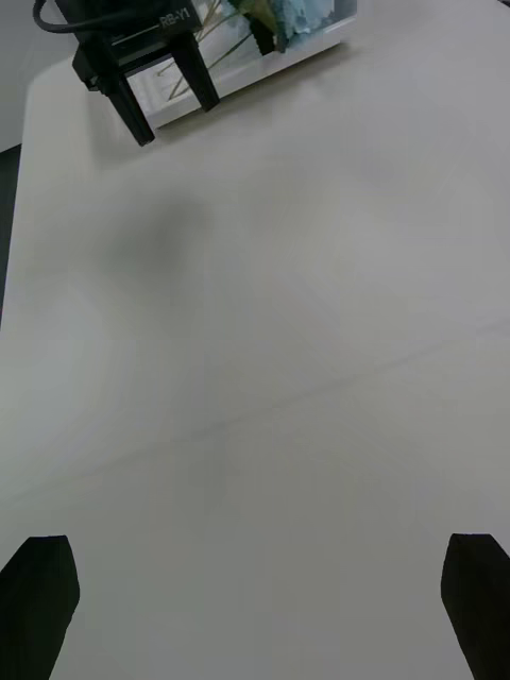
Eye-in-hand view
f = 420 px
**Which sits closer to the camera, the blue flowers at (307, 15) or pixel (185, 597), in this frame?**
Pixel (185, 597)

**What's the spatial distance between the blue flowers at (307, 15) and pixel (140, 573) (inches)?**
25.1 in

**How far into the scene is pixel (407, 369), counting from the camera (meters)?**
0.330 m

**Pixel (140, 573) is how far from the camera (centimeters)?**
30.9 cm

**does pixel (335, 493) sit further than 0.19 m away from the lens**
Yep

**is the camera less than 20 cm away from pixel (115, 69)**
Nope

